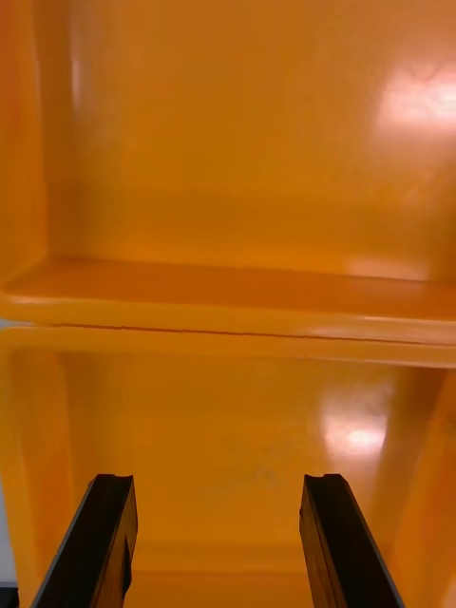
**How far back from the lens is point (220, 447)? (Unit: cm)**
31.3

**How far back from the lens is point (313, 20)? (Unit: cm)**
21.1

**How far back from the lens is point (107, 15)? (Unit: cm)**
20.6

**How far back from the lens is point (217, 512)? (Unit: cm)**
33.8

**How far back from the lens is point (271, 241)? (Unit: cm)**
25.4

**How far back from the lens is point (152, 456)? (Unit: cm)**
31.3

